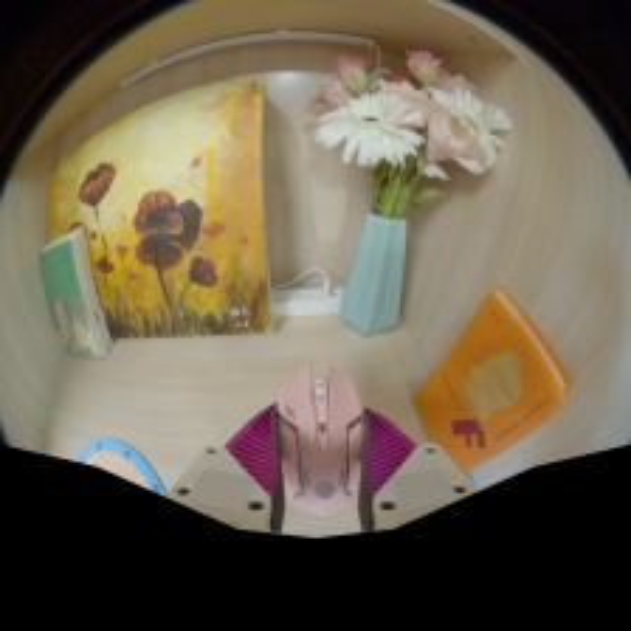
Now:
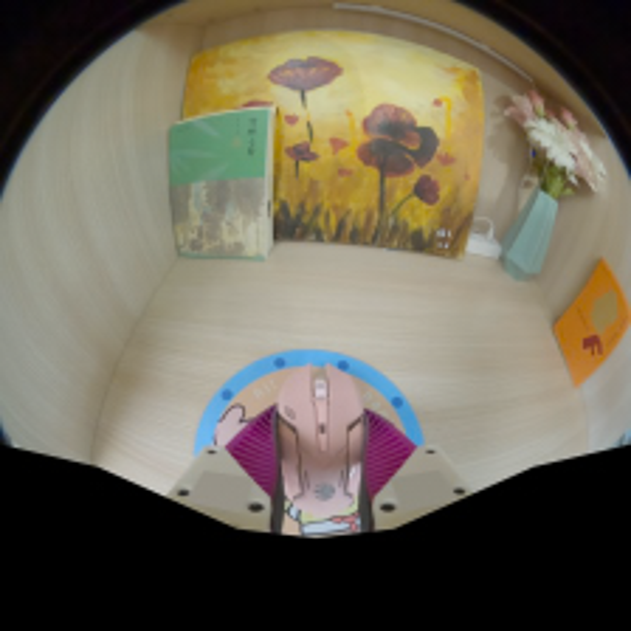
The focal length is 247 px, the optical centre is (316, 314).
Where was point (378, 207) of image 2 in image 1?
[166, 301]
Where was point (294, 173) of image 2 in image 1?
[104, 284]
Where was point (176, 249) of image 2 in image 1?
[62, 349]
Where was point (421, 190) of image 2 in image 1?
[197, 274]
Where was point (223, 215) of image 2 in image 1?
[74, 326]
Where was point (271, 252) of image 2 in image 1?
[110, 349]
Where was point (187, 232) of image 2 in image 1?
[63, 337]
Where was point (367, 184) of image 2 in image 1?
[151, 283]
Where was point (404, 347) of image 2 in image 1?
[167, 445]
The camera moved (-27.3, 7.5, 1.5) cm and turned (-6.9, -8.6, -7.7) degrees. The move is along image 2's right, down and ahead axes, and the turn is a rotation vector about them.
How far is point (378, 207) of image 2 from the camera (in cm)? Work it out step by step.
In image 1: (166, 301)
Lens distortion: too large to triangulate
Depth by eye ≈ 34.7 cm
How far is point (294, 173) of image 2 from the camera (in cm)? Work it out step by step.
In image 1: (104, 284)
Lens distortion: too large to triangulate
Depth by eye ≈ 32.8 cm
